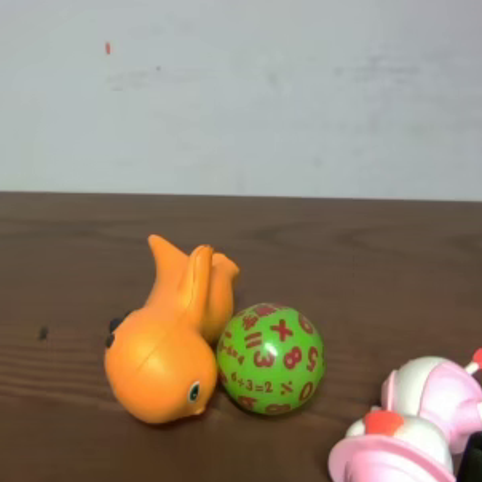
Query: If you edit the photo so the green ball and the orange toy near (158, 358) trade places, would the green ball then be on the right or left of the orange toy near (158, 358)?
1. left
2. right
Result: 1. left
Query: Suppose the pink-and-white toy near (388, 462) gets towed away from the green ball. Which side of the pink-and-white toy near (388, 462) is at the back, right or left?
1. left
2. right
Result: 1. left
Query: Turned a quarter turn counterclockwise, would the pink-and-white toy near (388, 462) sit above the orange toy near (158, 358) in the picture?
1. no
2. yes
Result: 2. yes
